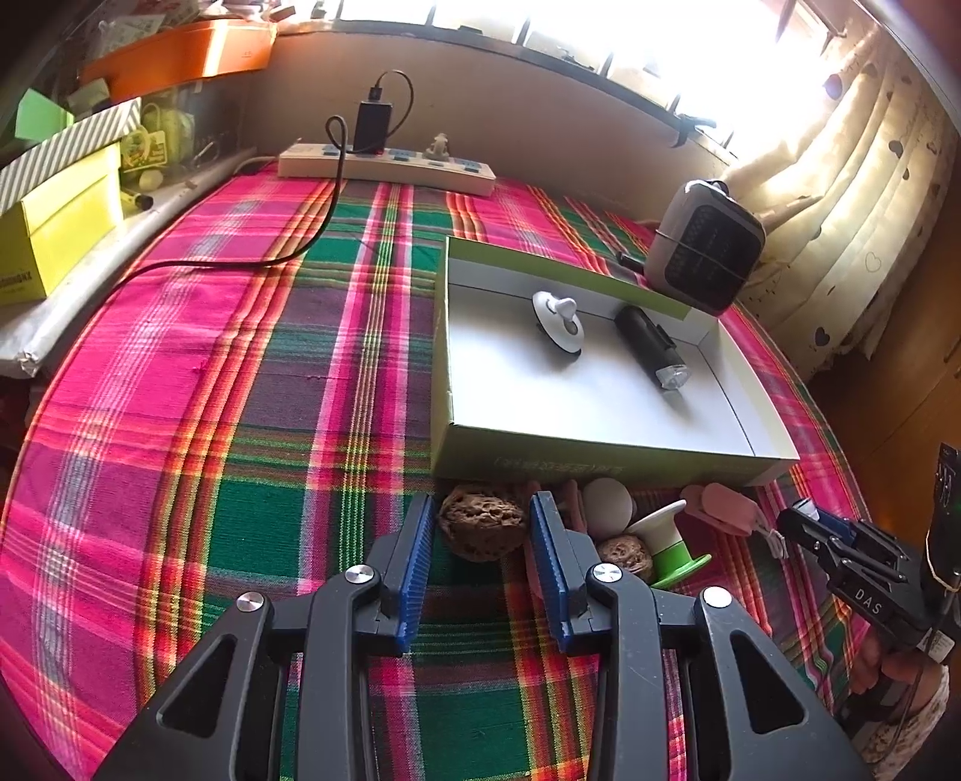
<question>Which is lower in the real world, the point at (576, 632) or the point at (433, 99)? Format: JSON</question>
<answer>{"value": "point at (576, 632)"}</answer>
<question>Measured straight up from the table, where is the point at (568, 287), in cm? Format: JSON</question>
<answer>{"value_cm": 2.1}</answer>
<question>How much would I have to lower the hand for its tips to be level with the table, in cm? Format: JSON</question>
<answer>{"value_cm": 1.6}</answer>
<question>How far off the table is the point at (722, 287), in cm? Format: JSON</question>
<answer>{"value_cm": 4.7}</answer>
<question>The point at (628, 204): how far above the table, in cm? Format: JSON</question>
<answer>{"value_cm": 2.0}</answer>
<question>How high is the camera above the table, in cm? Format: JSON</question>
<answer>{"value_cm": 13.4}</answer>
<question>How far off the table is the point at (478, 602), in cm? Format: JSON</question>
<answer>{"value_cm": 0.0}</answer>
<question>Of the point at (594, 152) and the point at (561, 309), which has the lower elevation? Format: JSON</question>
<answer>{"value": "point at (561, 309)"}</answer>
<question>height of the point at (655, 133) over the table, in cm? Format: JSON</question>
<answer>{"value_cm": 16.5}</answer>
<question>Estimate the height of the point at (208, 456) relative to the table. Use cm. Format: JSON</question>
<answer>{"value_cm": 0.0}</answer>
